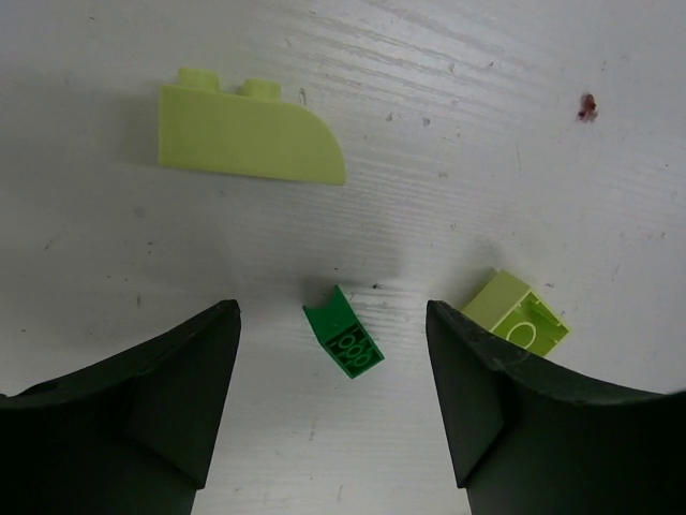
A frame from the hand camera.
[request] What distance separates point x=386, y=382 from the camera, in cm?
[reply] 18.1 centimetres
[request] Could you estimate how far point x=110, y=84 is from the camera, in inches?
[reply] 4.7 inches
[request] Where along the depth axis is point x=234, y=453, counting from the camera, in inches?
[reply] 6.9 inches
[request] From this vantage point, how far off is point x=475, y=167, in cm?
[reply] 15.6 centimetres
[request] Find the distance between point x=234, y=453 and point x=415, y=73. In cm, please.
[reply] 16.2 centimetres
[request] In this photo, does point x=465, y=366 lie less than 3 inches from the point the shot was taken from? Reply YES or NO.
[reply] NO
